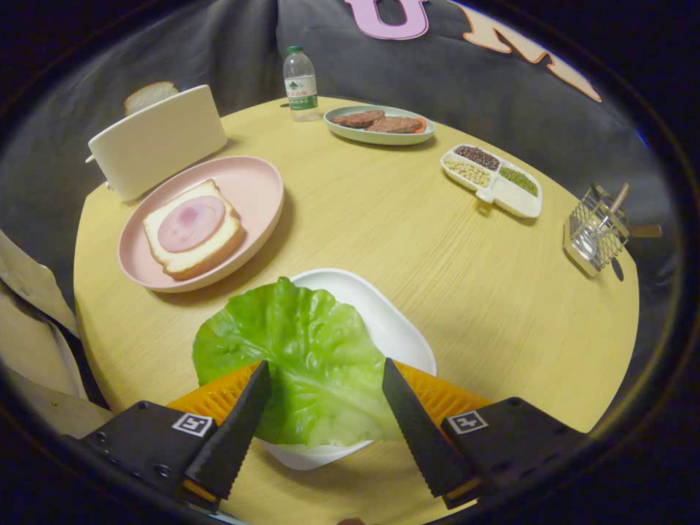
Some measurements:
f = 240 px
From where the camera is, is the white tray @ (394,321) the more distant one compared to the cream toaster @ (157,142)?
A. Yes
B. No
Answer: B. No
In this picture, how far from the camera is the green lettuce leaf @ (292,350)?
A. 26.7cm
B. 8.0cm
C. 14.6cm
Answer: C. 14.6cm
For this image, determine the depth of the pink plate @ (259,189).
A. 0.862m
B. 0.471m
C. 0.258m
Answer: C. 0.258m
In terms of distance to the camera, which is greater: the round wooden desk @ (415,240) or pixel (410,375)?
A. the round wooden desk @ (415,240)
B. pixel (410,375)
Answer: A. the round wooden desk @ (415,240)
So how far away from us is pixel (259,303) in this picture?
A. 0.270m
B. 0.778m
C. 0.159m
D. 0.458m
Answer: C. 0.159m
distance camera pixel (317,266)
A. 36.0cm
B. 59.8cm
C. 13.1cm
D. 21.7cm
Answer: D. 21.7cm
